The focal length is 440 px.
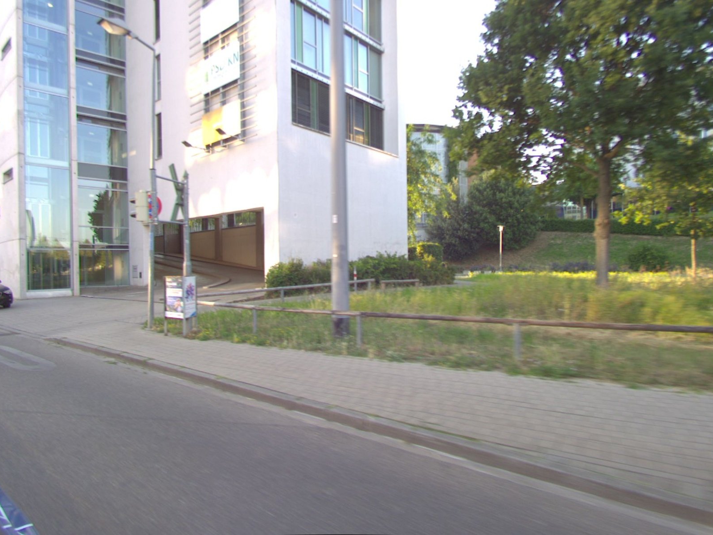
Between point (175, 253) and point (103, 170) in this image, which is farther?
point (175, 253)

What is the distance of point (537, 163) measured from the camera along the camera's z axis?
1545 cm

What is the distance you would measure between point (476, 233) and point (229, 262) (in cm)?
2804

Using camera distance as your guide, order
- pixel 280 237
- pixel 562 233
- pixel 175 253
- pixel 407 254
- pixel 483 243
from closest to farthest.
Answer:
pixel 280 237, pixel 407 254, pixel 175 253, pixel 562 233, pixel 483 243

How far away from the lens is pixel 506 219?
5017 centimetres

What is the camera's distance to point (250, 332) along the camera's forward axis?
29.7 feet

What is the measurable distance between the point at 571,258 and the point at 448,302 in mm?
39530

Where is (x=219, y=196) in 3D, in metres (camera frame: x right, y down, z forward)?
(-6.42, -3.21, 20.54)

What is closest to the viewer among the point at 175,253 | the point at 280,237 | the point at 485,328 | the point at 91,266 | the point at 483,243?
the point at 485,328

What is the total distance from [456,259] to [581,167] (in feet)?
121

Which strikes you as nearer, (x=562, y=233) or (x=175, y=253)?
(x=175, y=253)

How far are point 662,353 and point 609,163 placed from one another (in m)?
8.46

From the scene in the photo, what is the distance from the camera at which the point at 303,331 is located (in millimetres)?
8396

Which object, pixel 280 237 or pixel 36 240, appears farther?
pixel 36 240

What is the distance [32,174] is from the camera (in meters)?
25.4

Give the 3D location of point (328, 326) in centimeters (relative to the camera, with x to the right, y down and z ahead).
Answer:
(-58, 117, 910)

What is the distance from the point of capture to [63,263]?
23.7m

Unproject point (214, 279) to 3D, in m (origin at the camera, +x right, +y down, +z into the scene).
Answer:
(-9.07, 0.74, 28.04)

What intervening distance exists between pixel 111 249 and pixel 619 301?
86.5 feet

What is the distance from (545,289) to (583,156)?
7086 mm

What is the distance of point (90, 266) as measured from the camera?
3125 centimetres

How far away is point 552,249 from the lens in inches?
1883

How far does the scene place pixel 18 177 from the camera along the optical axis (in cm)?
2067
